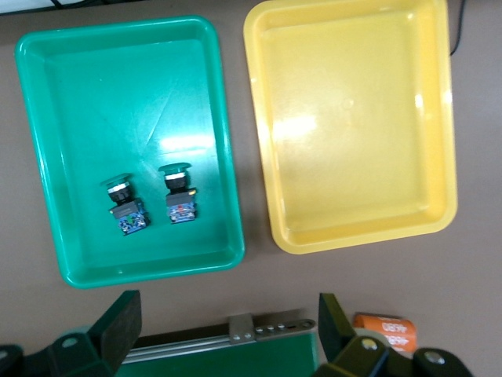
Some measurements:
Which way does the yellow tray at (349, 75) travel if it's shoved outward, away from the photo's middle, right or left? right
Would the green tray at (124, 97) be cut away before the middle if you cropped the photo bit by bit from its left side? yes
